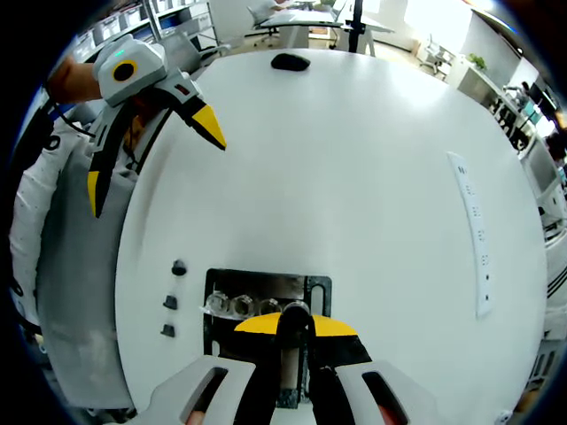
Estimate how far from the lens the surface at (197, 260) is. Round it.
Approx. 8in
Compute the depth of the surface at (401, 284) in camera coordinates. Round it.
Approx. 7in
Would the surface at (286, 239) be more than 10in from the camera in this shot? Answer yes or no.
No
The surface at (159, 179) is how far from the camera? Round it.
Approx. 10in
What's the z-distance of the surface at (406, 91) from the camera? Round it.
Approx. 12in
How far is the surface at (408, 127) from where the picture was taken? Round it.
Approx. 10in
